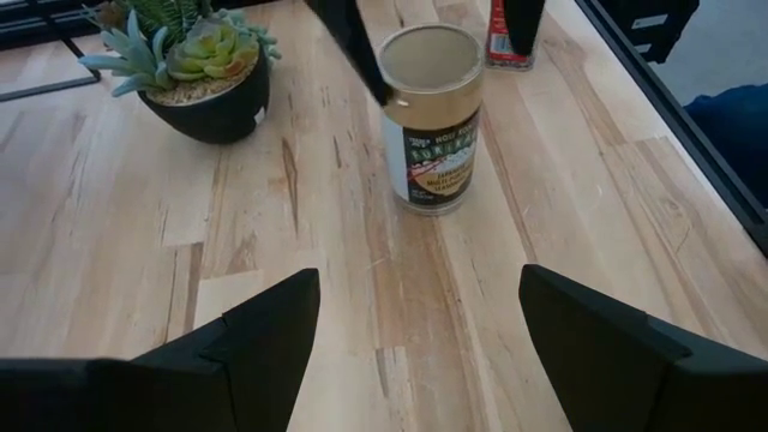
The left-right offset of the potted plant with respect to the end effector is 149 mm to the left.
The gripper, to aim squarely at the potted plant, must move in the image up.
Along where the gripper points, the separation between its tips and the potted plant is 206 mm.
